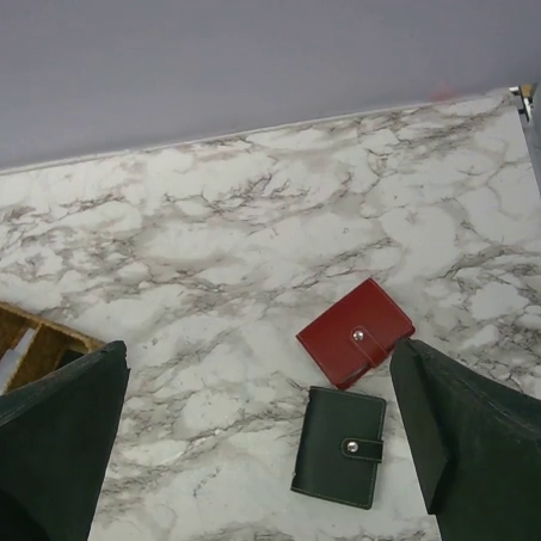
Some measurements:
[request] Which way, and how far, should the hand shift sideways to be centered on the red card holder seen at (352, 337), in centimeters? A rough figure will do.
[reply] 8 cm right
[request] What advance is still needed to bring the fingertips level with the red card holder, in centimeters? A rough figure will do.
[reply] ~19 cm
